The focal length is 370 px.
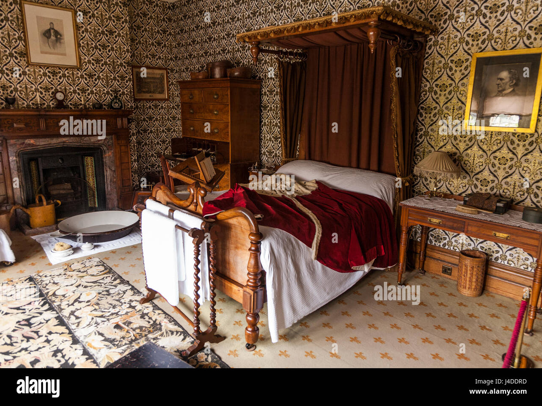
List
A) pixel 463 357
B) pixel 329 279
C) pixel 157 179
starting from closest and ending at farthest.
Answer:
1. pixel 463 357
2. pixel 329 279
3. pixel 157 179

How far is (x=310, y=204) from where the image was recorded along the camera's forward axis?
3.59m

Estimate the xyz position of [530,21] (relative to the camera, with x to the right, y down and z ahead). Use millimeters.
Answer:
(2239, -1570, 3217)

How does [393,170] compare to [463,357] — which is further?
[393,170]

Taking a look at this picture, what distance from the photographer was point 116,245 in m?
4.85

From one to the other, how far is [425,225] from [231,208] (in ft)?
6.41

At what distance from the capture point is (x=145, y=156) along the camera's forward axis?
281 inches

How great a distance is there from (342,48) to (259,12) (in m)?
1.70

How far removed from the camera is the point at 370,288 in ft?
12.5

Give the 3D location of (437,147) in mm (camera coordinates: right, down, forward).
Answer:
(1779, -592, 3985)

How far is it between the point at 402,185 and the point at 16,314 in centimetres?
387

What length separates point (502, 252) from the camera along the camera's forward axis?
3685mm

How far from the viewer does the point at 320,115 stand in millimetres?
4819

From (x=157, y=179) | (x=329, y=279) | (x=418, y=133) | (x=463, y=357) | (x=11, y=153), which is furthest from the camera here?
(x=157, y=179)

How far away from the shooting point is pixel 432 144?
4024mm

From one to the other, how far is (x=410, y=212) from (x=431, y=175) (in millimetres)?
736

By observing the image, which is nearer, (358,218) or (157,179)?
(358,218)

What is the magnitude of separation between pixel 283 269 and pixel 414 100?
2390mm

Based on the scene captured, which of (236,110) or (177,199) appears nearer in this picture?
(177,199)

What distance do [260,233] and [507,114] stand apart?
262 cm

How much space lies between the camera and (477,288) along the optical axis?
3617mm

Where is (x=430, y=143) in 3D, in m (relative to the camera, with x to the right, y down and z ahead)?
(1.73, -0.65, 4.04)

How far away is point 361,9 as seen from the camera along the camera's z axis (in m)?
3.00
